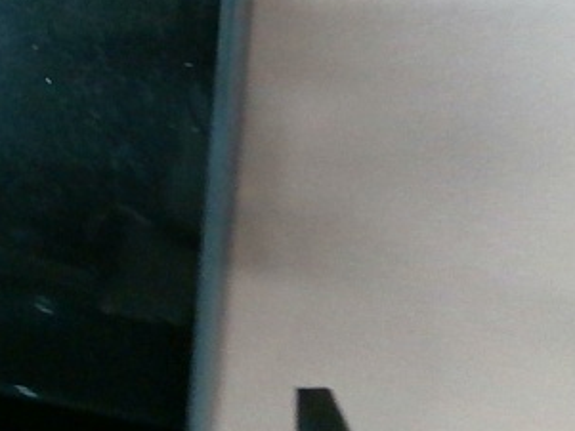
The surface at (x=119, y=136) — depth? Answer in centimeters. 29.6 centimeters
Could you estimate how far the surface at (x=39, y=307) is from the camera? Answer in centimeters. 32.8 centimeters
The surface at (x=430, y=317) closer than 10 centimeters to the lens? No
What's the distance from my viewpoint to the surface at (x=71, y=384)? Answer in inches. 13.4 inches
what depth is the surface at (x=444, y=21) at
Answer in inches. 10.6 inches
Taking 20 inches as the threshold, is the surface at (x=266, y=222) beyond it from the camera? No
